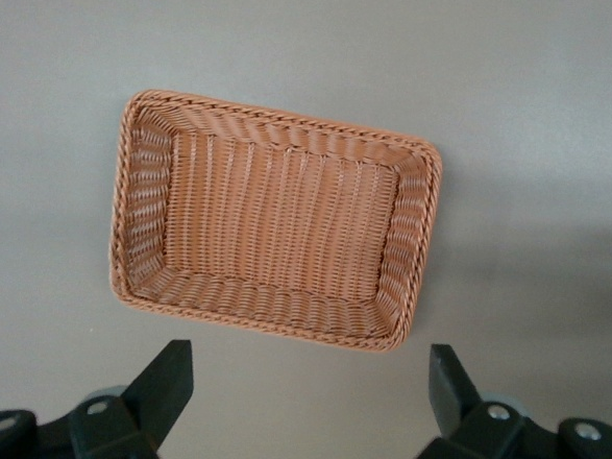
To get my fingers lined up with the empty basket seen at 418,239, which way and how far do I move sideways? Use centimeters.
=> From here, 10.0cm to the right.
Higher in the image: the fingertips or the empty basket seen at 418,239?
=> In the image, the empty basket seen at 418,239 appears higher than the fingertips.
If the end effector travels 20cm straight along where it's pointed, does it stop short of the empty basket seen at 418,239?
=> Yes
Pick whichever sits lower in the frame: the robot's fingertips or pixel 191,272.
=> The robot's fingertips are lower in the frame.
